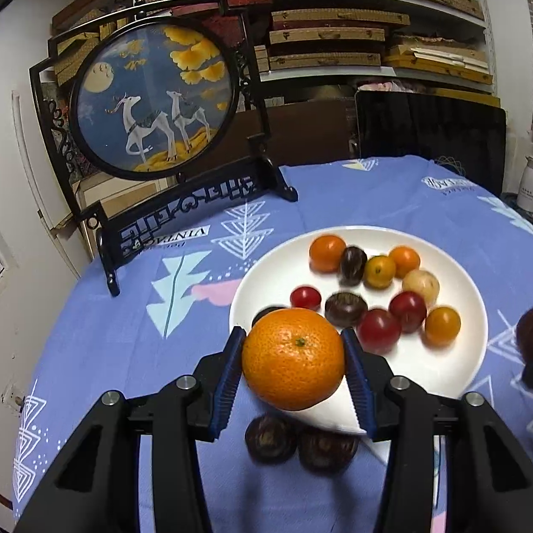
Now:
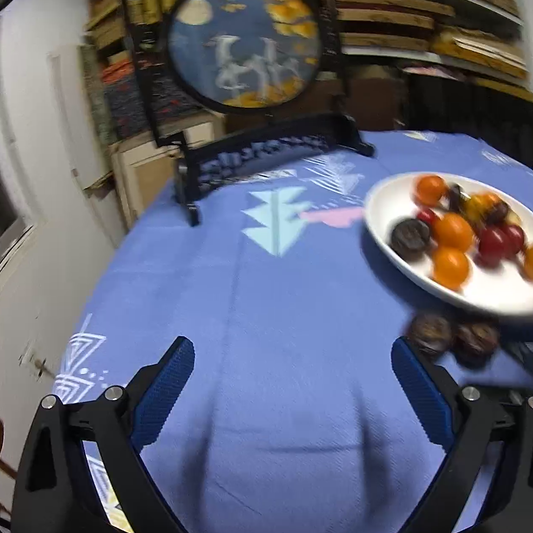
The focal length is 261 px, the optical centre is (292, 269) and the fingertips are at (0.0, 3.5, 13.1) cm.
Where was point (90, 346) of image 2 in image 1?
[37, 408]
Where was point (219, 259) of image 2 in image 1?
[123, 336]
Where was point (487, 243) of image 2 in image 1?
[367, 328]
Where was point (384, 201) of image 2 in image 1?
[267, 274]
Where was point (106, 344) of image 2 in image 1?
[47, 408]
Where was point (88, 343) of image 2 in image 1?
[35, 405]
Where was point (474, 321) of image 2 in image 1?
[319, 432]
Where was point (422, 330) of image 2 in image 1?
[260, 436]
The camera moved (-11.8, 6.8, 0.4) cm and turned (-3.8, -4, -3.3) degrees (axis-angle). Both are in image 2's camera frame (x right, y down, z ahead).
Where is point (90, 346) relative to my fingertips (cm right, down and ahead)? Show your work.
Same point in image 1: (37, 408)
Lens distortion: too large to triangulate
Depth by eye ≈ 20.0 cm
Right of the camera ≈ -20.8 cm
Down from the camera ≈ 8.0 cm
From the fingertips = (right, down, depth) - fingertips = (-20.8, 8.0, 20.0) - (0.0, 3.5, 13.1) = (-20.8, 4.5, 6.9) cm
If I closed now, would that point be between the fingertips? no
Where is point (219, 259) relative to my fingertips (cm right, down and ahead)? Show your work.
Same point in image 1: (123, 336)
Lens distortion: too large to triangulate
Depth by eye ≈ 29.1 cm
Right of the camera ≈ -8.3 cm
Down from the camera ≈ -1.1 cm
From the fingertips = (right, down, depth) - fingertips = (-8.3, -1.1, 29.1) - (0.0, 3.5, 13.1) = (-8.3, -4.6, 16.0) cm
If I closed now, would that point be between the fingertips? no
